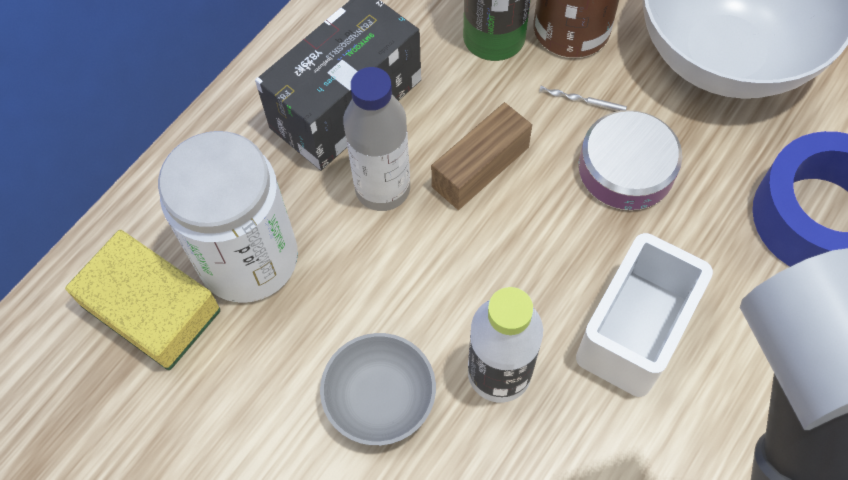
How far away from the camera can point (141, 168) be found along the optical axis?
851mm

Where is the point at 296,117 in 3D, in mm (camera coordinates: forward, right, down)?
(789, -106, -102)

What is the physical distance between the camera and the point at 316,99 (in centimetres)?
78.7

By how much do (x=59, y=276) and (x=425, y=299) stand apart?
0.312 m

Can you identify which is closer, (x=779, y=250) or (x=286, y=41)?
(x=779, y=250)

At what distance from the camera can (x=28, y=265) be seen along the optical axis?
3.586 ft

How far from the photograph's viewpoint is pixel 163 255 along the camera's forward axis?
813 millimetres

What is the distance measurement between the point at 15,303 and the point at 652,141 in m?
0.556

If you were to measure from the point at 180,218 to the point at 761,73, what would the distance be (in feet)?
1.786

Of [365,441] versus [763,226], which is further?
[763,226]

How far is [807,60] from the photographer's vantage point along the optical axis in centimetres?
85.8

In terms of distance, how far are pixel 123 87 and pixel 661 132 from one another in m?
0.602

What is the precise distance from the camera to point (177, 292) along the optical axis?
2.475 feet

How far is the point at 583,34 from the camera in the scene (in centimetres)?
85.8

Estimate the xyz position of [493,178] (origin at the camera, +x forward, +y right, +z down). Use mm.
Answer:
(837, 61, -54)

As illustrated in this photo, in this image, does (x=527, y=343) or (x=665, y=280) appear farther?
(x=665, y=280)

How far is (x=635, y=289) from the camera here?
78.8 cm
